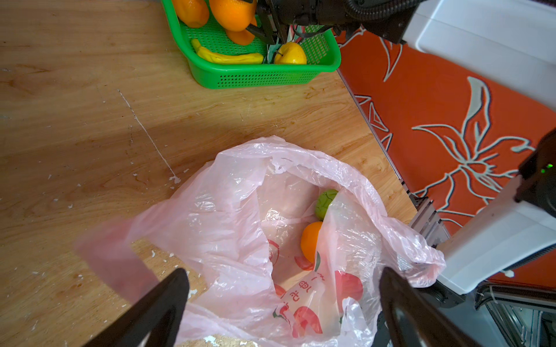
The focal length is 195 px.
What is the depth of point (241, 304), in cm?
21.3
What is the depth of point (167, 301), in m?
0.083
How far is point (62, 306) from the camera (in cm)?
23.2
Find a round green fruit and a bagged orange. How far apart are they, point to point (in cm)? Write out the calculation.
Round green fruit: at (326, 202), depth ≈ 37.7 cm
Bagged orange: at (311, 240), depth ≈ 35.7 cm
Gap across the image ≈ 7.1 cm
Depth gap = 37.7 - 35.7 = 2.0 cm
Distance = √(gap across the image² + depth gap²) = √(7.1² + 2.0²) = 7.4 cm
